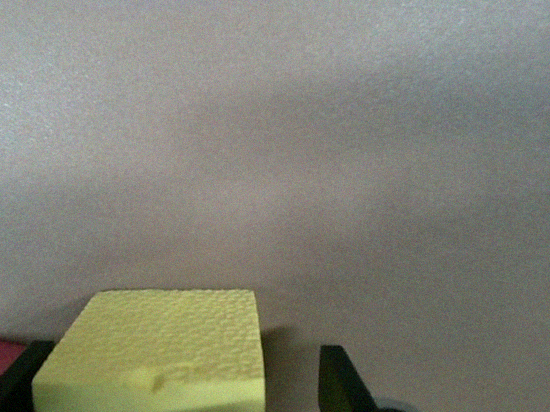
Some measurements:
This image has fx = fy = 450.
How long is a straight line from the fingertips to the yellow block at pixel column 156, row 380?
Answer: 54 mm
